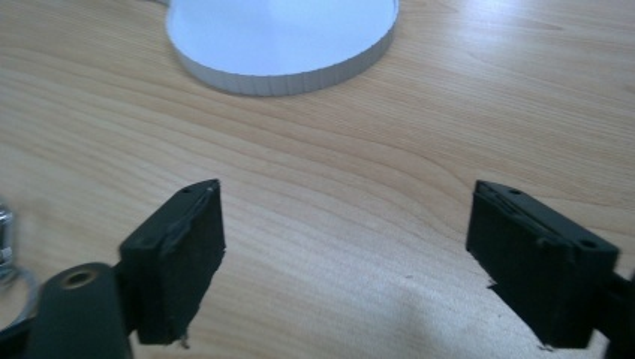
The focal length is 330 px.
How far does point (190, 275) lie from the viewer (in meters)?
0.075

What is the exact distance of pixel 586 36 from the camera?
0.223 metres

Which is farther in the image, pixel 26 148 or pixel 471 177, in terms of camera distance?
pixel 26 148

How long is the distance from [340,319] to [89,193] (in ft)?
0.472

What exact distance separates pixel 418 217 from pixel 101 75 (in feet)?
0.748

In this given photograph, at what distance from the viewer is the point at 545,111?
18.7 centimetres

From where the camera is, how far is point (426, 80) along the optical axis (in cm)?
20.7

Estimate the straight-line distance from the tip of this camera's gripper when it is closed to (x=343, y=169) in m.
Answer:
0.060

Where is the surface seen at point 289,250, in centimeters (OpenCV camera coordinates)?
(-1.2, 3.3, 14.8)

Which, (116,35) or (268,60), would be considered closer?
(268,60)

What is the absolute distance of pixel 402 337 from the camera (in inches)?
4.98

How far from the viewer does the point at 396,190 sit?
0.163m

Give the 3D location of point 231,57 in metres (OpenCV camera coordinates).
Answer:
(-0.055, -0.078, 0.207)

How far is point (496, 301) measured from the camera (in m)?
0.132

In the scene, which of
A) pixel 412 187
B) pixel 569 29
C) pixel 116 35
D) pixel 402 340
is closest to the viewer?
pixel 402 340

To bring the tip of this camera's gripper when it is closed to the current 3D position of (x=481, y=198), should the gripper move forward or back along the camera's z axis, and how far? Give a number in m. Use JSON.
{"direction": "back", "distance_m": 0.026}

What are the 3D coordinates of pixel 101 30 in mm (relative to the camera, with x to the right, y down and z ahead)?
(-170, -117, 255)

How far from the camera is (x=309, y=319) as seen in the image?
0.132 m

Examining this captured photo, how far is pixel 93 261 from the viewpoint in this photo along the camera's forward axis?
0.149 m

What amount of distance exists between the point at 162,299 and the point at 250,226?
9.1 cm

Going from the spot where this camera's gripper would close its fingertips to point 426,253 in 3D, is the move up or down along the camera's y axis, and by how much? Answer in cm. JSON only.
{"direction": "down", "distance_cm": 2.7}

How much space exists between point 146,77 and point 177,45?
3.1 cm

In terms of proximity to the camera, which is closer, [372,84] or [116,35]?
[372,84]

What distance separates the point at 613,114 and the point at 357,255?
0.561 ft

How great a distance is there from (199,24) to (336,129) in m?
0.132

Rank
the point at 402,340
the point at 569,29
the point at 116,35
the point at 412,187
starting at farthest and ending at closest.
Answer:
the point at 116,35 → the point at 569,29 → the point at 412,187 → the point at 402,340

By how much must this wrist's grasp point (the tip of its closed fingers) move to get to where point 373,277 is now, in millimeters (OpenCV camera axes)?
(16, 36, 27)
